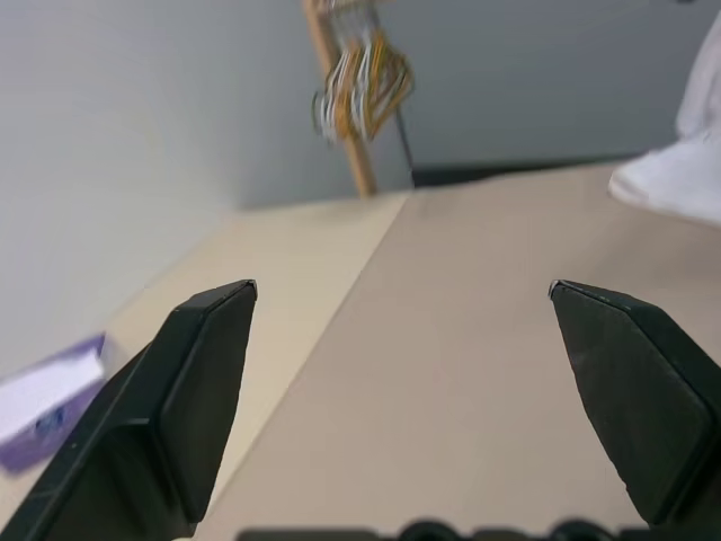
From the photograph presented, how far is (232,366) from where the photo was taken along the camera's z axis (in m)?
0.087

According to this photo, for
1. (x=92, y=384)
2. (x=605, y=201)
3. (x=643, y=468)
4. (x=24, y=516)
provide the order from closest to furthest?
(x=24, y=516) < (x=643, y=468) < (x=92, y=384) < (x=605, y=201)

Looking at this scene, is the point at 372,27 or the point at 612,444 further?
the point at 372,27

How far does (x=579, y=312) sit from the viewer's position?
0.094 m

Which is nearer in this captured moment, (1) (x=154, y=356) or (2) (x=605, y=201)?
(1) (x=154, y=356)

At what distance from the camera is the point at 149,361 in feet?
0.219

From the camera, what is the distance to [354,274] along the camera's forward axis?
23.01 inches

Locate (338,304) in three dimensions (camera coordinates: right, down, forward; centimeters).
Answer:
(-2.5, 3.9, 52.9)

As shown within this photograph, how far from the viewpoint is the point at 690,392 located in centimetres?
6.2

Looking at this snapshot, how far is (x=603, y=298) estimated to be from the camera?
0.086m

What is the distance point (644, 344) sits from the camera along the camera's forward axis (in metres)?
0.072

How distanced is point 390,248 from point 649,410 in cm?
55.3

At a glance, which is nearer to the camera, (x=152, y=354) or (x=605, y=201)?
(x=152, y=354)

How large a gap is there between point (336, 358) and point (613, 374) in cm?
37.5

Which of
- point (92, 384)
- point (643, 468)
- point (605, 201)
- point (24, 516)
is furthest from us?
point (605, 201)

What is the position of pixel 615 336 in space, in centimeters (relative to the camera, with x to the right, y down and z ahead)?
(4.7, 1.2, 8.0)

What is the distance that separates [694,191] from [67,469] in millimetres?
635

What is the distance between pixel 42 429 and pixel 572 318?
19.85 inches

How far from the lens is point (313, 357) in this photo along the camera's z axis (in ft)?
1.494

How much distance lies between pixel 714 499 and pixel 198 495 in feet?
0.250

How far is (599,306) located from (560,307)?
17 millimetres

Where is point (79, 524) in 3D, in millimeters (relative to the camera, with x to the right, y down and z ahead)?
(-35, 32, 55)

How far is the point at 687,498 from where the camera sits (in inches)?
2.52
